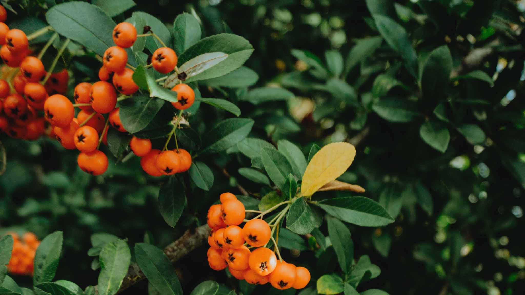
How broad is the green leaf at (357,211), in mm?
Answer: Approx. 8 mm.
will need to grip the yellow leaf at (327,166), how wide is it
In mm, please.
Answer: Approx. 9 mm.
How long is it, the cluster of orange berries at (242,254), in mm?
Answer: Approx. 30 mm.
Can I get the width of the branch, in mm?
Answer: Approx. 5 mm.
